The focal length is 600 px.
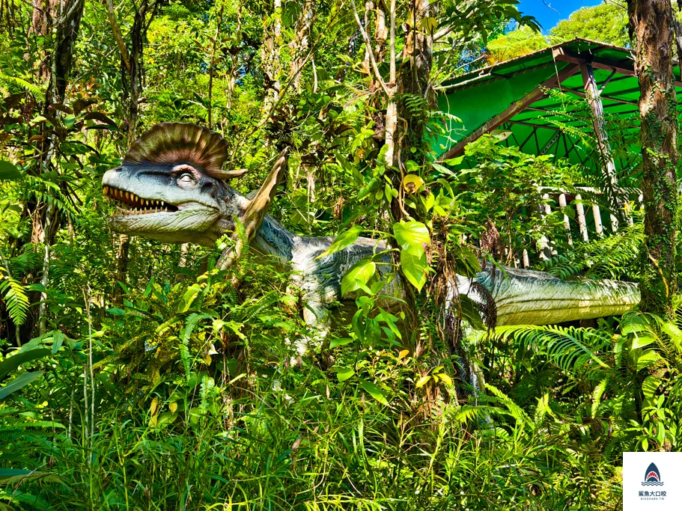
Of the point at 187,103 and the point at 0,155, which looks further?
the point at 187,103

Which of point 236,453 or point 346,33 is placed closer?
point 236,453

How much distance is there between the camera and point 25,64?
12.3 ft

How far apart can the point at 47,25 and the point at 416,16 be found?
236 cm

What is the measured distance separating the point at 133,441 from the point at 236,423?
398mm

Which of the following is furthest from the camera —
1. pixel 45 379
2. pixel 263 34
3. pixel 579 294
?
pixel 263 34

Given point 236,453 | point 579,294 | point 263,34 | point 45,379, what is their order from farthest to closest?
point 263,34
point 579,294
point 45,379
point 236,453

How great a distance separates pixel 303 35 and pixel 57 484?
459 centimetres

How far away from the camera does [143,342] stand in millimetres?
2445

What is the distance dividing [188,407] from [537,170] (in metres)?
3.40

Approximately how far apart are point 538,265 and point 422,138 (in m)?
2.32

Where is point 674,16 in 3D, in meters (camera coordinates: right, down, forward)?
(1.71, -1.22, 3.07)

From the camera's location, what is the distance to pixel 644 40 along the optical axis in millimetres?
2932

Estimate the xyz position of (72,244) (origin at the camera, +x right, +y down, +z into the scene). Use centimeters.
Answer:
(-157, -7, 351)

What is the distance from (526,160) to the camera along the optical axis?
461cm

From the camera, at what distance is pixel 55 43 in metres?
3.50

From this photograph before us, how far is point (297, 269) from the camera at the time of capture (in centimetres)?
354

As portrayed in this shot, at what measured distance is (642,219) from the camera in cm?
372

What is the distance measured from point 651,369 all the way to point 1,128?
3.53m

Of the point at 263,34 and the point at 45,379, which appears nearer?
the point at 45,379

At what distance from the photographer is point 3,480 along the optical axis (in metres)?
1.51

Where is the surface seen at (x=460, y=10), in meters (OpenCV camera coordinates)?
(0.62, -1.27, 3.10)

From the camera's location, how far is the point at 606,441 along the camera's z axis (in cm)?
263
